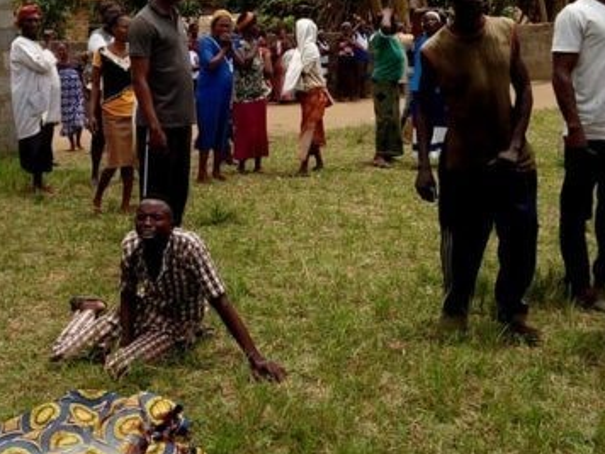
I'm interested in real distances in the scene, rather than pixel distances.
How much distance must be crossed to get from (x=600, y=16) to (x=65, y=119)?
312 inches

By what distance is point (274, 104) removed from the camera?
1821 cm

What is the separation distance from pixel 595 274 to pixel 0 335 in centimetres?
321

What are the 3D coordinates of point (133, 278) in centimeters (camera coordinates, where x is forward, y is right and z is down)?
(413, -77, 23)

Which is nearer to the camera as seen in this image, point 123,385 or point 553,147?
point 123,385

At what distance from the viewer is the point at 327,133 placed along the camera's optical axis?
13.0 meters

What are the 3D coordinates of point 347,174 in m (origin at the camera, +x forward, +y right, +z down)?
(9.45, 0.47, -0.55)

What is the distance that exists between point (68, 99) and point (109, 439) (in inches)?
333

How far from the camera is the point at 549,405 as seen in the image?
3.75m

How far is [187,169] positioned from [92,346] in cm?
139

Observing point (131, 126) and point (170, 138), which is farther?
point (131, 126)

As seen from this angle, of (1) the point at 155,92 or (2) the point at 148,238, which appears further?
(1) the point at 155,92

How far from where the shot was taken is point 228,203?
796cm

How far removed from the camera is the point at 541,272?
220 inches

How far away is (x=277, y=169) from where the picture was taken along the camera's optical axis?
10040 mm

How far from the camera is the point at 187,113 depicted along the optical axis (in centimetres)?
527

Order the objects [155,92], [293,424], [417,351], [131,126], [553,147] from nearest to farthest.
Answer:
[293,424], [417,351], [155,92], [131,126], [553,147]

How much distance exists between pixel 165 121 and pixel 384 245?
1991 millimetres

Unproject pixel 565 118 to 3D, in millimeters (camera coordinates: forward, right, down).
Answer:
(4660, 1338, -557)

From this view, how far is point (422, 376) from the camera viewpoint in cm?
398

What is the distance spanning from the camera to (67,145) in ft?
42.0

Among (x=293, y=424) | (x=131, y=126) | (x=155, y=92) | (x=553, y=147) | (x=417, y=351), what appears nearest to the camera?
(x=293, y=424)

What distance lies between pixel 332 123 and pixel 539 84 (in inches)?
245
